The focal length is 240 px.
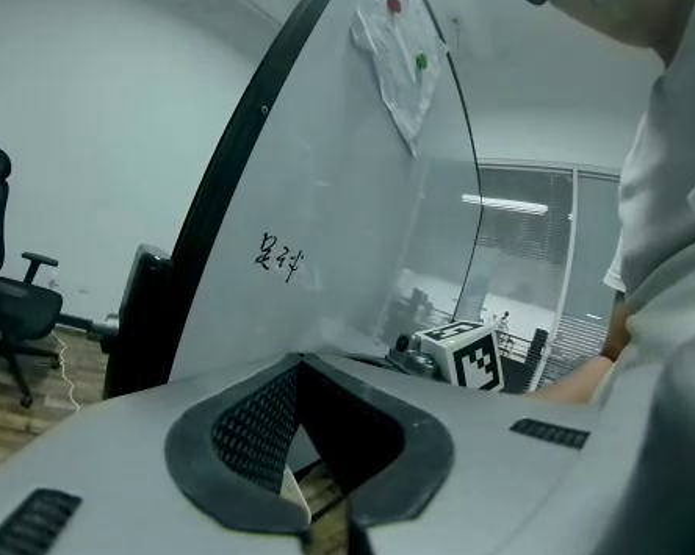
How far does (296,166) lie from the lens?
16.8cm

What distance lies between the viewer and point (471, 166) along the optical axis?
730 mm

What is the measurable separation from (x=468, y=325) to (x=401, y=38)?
1.245 feet

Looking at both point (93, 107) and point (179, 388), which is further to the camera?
point (93, 107)

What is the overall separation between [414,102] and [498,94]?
2360 mm

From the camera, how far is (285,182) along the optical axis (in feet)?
0.541

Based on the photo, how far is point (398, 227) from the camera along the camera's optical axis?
1.141 ft

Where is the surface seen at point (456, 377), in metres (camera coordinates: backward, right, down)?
(-0.200, 0.095, 0.087)

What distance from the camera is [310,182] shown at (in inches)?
7.30

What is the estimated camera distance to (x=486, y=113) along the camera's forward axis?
174.7 cm

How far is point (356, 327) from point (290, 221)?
19.5 cm

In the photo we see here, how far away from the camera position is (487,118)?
1740 mm

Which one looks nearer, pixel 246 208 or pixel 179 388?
pixel 179 388

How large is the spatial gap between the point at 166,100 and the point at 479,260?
272.3 centimetres

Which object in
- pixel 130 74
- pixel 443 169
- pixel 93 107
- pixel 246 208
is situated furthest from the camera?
pixel 130 74

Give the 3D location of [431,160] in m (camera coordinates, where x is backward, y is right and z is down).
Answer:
(-0.398, 0.160, -0.207)

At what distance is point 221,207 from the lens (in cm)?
13.0

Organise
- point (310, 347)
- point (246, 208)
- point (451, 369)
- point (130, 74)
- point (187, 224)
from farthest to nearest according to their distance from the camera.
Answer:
point (130, 74), point (310, 347), point (451, 369), point (246, 208), point (187, 224)

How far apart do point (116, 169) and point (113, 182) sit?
9.8 centimetres

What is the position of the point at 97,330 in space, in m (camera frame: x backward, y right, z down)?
(-0.089, -0.137, 0.038)

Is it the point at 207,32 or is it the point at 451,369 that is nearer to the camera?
the point at 451,369

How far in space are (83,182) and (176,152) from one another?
0.754m

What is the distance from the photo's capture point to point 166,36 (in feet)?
2.993
